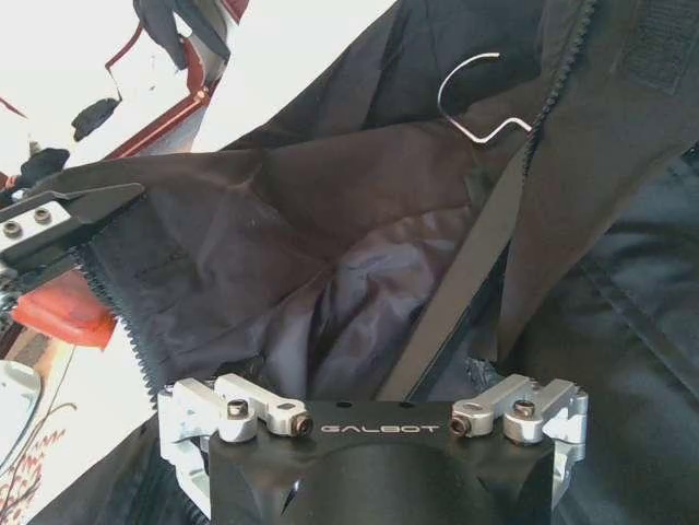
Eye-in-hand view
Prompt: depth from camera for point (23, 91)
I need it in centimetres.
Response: About 341.8 centimetres

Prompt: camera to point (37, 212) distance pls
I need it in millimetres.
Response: About 154 millimetres

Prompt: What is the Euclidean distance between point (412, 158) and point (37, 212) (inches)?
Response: About 8.3 inches

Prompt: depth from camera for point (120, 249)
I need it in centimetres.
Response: About 18.7 centimetres

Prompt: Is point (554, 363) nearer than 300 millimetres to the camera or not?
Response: Yes

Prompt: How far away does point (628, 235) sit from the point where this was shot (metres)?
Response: About 0.192 metres

